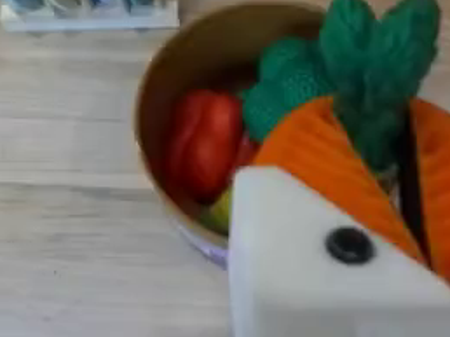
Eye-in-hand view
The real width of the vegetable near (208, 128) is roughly 3.9 centimeters.
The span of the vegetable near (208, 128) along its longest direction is 6.1 centimeters.
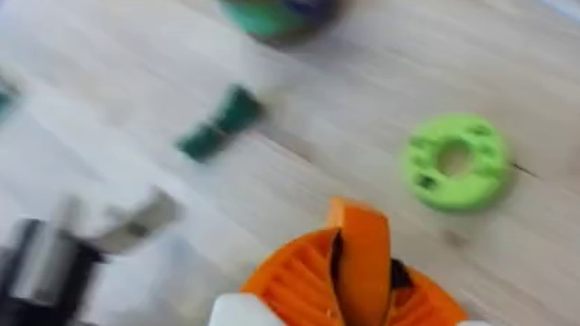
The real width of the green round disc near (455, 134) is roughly 9.1 centimeters.
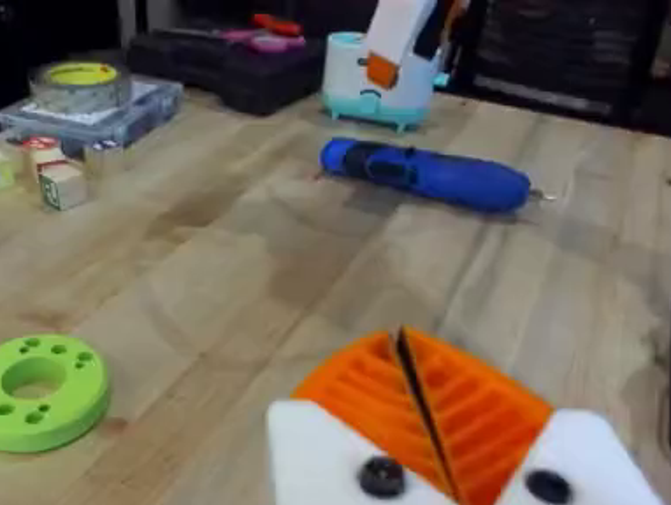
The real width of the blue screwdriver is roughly 4.3 centimeters.
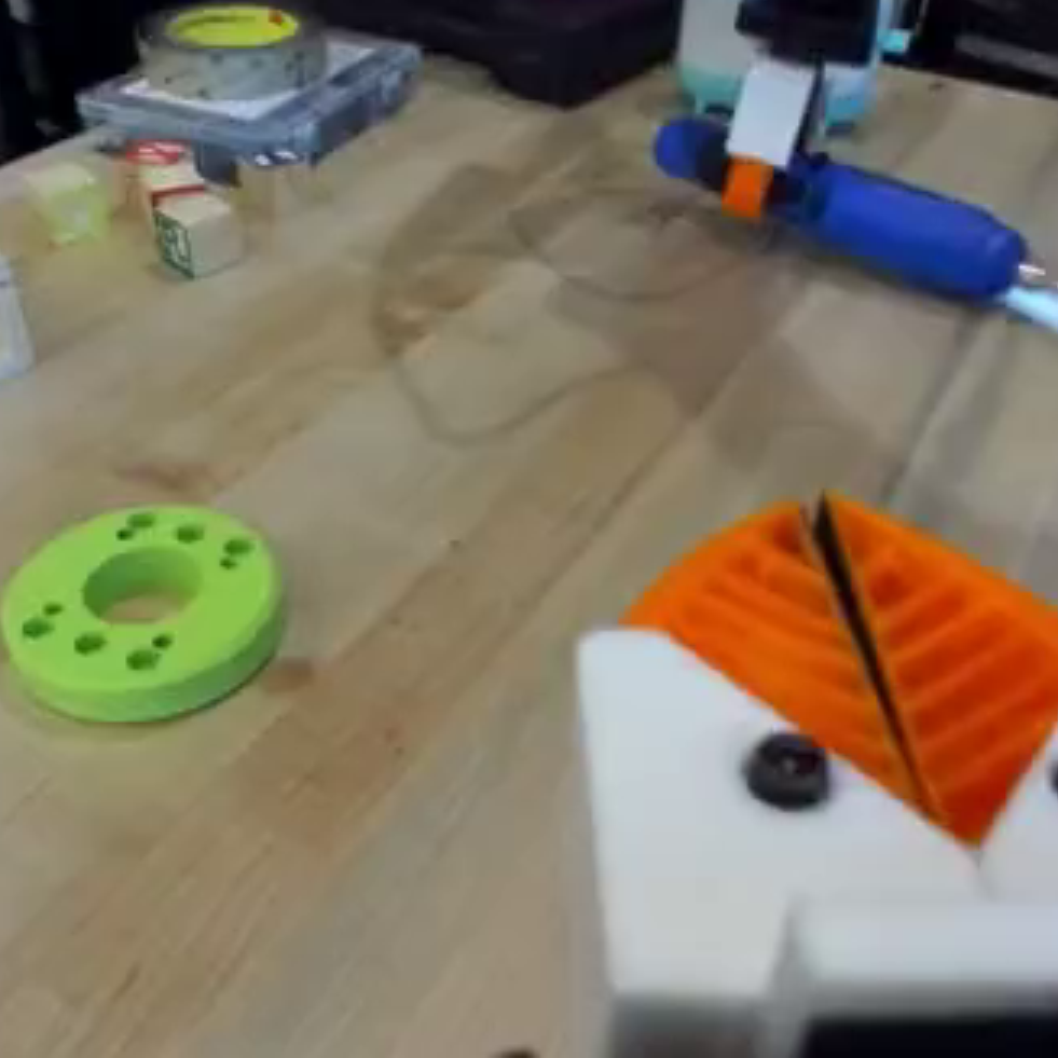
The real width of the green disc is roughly 8.6 centimeters.
